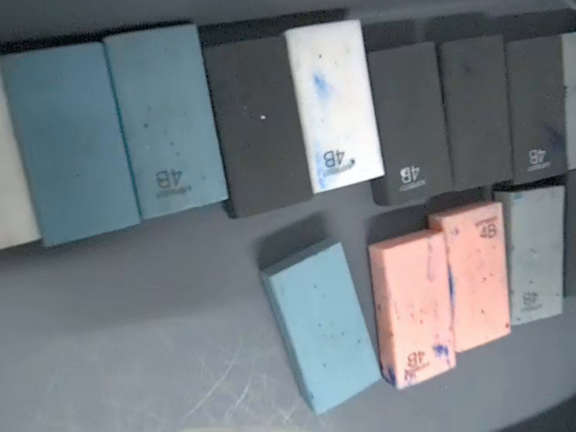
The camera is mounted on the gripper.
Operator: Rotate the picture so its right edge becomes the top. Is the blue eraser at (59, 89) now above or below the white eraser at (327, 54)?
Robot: Below.
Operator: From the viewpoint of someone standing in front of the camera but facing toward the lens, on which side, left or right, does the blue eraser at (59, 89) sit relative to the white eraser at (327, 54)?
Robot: Right.
